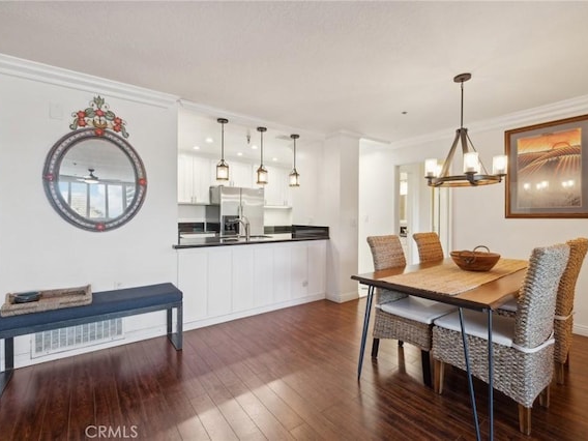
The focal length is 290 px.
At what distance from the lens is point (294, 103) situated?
10.4ft

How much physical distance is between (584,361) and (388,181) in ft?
10.5

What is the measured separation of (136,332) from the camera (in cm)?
281

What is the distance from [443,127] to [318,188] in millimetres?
1920

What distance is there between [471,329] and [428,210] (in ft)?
12.7

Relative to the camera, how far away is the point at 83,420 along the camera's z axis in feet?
5.66

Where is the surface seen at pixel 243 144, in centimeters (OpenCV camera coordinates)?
(-87, -130, 496)

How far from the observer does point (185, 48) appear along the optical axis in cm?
210

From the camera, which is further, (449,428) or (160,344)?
(160,344)

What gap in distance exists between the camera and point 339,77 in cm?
257

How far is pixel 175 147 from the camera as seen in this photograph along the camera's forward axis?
10.1 ft

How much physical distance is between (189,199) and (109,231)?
281 centimetres

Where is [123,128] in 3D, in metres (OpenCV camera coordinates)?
(-1.65, -0.89, 2.76)

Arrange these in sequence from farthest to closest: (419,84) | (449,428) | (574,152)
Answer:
(574,152) > (419,84) > (449,428)

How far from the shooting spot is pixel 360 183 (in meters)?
5.55

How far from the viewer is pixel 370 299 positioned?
7.56ft

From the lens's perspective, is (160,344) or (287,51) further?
(160,344)

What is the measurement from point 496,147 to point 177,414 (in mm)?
4344

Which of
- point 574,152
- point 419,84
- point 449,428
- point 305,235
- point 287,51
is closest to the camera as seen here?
point 449,428

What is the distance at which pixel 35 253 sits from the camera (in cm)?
237

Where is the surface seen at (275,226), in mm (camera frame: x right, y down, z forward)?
(-440, 133, 6906)

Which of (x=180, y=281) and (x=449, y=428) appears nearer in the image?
(x=449, y=428)

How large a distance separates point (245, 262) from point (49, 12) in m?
2.69
